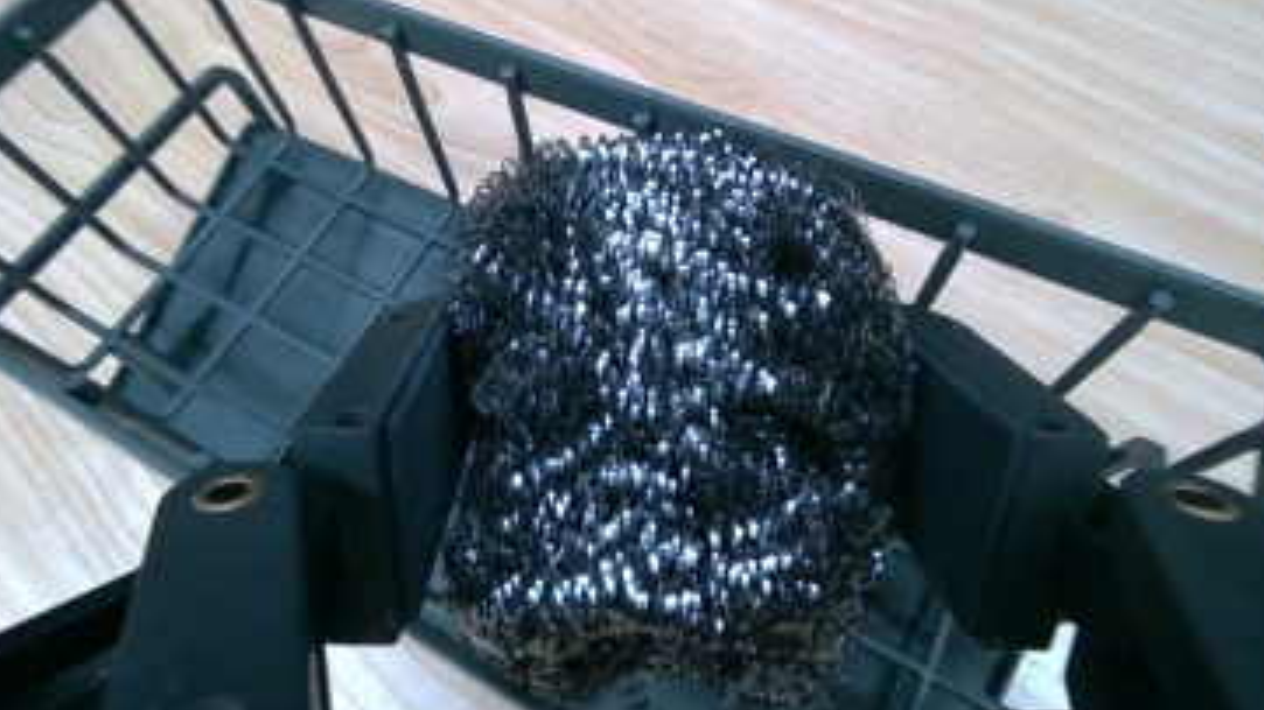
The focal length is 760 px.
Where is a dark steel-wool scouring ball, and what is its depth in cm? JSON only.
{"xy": [681, 330], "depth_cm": 7.0}
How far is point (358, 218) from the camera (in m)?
0.202
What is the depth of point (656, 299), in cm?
7.1
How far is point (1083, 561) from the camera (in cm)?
6.8
